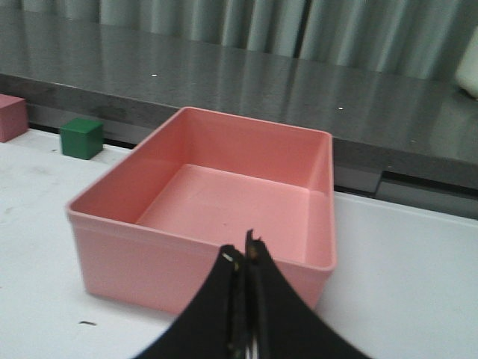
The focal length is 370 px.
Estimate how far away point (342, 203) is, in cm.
59.0
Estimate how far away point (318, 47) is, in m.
1.145
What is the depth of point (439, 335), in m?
0.385
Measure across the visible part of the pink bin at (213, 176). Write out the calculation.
Real size ~ 25.9 cm
Edges: (68, 214), (332, 204)
Size in pixels = sqrt((332 - 68)**2 + (214 - 204)**2) = 264 px
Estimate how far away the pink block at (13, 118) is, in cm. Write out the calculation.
Real size ~ 7.0 cm
Edges: (13, 96), (13, 137)
Size in pixels = 137 - 96 = 41 px
Depth = focal length * real size / size in pixels = 370 * 7.0 / 41 = 63.2 cm
